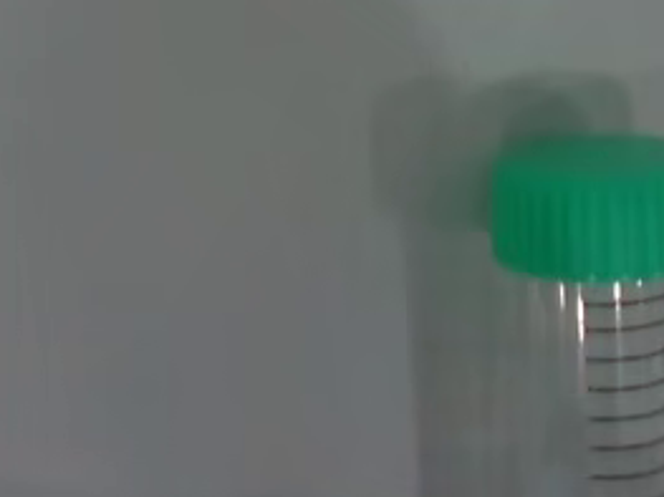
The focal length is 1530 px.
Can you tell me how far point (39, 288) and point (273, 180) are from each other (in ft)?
0.081

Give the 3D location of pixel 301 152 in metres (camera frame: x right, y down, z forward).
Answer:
(-0.003, -0.009, 0.148)

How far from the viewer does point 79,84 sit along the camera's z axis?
139mm

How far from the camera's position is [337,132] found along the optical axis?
0.489 ft

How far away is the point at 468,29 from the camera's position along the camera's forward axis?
0.150 m

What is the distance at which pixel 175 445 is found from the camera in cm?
15.2

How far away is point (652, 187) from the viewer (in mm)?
142

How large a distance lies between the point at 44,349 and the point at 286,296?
0.024m

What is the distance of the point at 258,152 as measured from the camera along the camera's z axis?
147 mm

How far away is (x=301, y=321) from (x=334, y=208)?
0.012 m

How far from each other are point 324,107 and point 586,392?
3.7 centimetres

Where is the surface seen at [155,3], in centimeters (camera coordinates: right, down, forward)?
(-1.6, -2.3, 14.0)

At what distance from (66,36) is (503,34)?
0.043 m

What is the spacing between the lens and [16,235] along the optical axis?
14.1 centimetres

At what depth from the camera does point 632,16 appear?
156mm

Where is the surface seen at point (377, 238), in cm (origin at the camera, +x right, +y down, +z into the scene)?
(0.5, -0.1, 15.3)

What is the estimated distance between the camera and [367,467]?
0.525ft

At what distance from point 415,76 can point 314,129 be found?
11mm
